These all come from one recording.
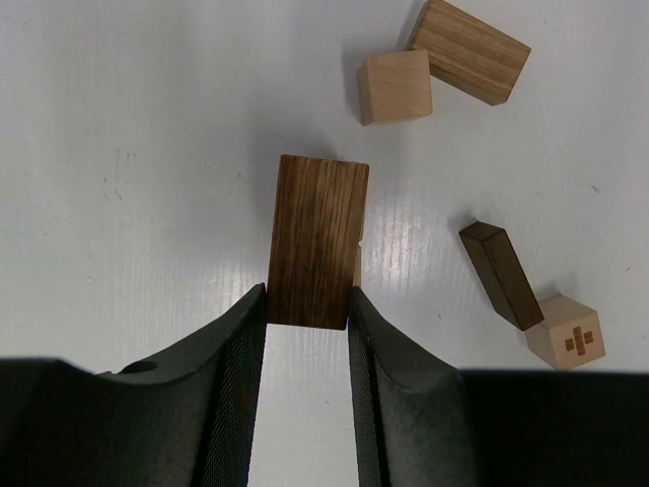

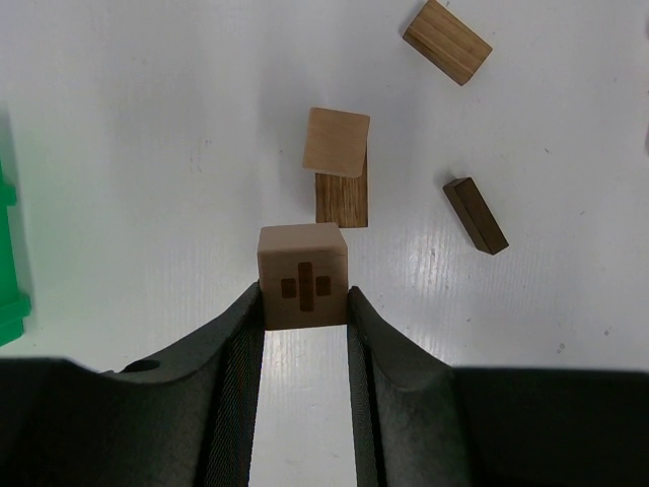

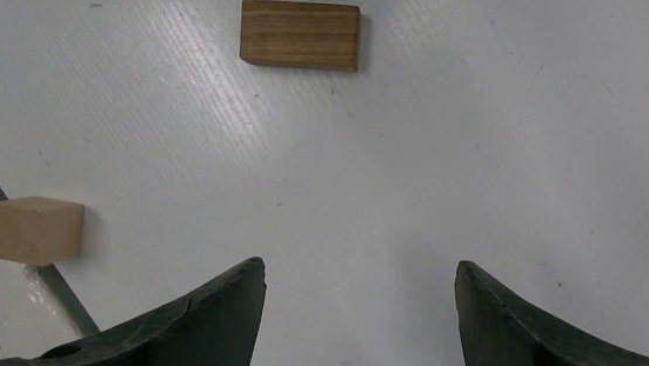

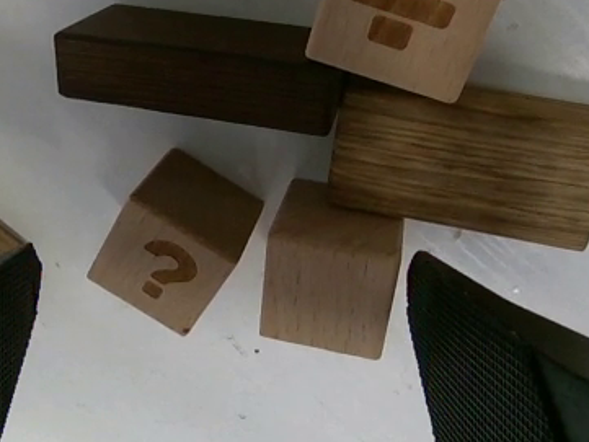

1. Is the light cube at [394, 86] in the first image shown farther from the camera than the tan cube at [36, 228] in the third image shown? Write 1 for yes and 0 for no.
0
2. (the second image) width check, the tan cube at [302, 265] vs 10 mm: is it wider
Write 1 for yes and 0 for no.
1
